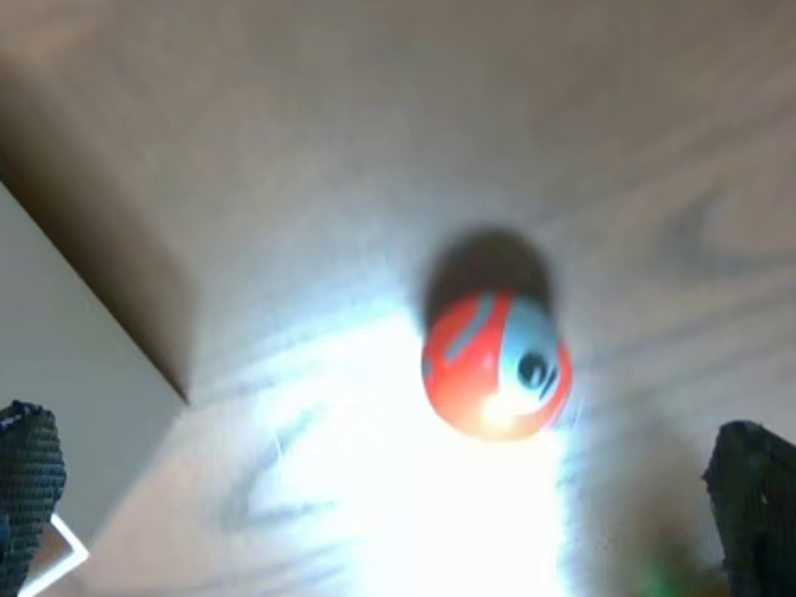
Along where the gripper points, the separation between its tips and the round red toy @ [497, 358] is 136 millimetres.
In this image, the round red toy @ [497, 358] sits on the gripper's right.
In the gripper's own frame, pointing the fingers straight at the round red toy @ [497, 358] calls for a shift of 42 millimetres right and 81 millimetres down.
